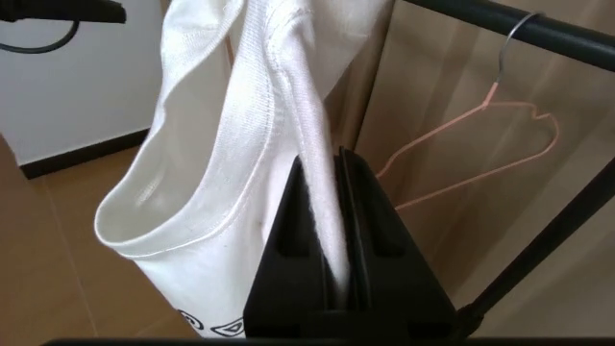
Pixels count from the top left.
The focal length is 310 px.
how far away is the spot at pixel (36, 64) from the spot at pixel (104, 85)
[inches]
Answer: about 10.9 in
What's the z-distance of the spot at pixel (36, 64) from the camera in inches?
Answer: about 54.4 in
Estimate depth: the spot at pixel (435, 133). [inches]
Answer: about 25.4 in
